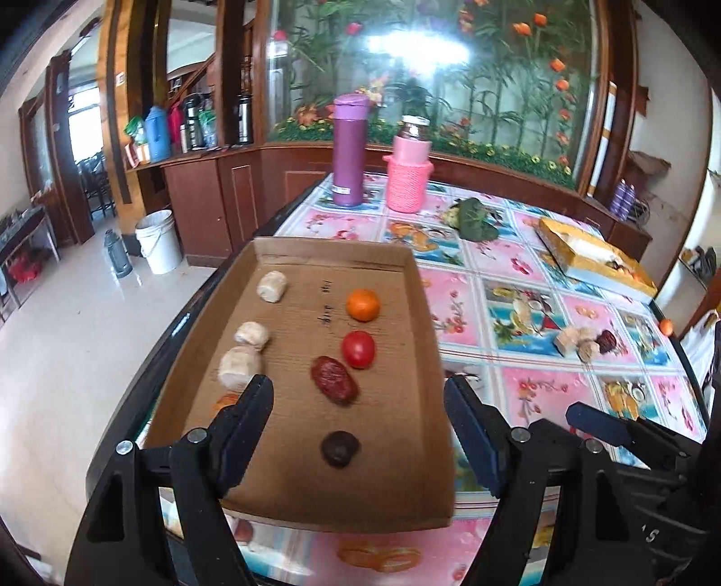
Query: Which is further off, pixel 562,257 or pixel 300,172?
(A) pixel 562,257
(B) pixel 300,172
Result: B
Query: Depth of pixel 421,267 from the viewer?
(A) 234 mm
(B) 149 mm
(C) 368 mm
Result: C
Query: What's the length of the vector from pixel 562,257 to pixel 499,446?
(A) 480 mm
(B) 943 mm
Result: A
